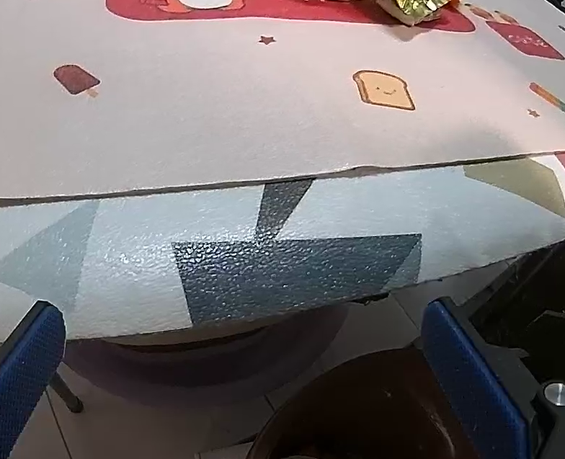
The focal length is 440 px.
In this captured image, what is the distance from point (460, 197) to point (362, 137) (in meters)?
0.07

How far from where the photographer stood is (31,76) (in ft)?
0.77

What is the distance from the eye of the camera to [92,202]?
18.8cm

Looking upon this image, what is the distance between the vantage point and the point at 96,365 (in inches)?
18.52

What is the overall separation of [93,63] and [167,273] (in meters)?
0.16

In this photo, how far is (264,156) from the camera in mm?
226

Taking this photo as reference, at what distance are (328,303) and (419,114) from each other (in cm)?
15.2

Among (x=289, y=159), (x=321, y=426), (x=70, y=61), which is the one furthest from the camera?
(x=321, y=426)

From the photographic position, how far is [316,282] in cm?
19.5

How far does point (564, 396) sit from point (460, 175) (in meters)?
0.20

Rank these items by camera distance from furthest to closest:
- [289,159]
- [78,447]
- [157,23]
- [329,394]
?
[78,447] → [329,394] → [157,23] → [289,159]

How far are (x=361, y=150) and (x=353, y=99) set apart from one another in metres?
0.05

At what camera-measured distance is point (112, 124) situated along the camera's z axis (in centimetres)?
22.1

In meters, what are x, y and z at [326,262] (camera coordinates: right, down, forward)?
(0.020, 0.015, 0.199)

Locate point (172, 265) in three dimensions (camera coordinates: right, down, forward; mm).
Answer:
(-46, 16, 182)

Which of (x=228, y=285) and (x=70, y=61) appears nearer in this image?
(x=228, y=285)

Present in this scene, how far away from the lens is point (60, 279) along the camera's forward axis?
0.546 ft

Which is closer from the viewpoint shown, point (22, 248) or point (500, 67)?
point (22, 248)

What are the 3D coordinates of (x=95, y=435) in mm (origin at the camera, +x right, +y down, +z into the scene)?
(-254, 301, 543)

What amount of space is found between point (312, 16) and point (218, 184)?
8.73 inches

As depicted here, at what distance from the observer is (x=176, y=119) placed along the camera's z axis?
0.762ft

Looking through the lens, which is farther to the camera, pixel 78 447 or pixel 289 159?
pixel 78 447

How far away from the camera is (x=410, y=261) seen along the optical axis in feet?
0.69
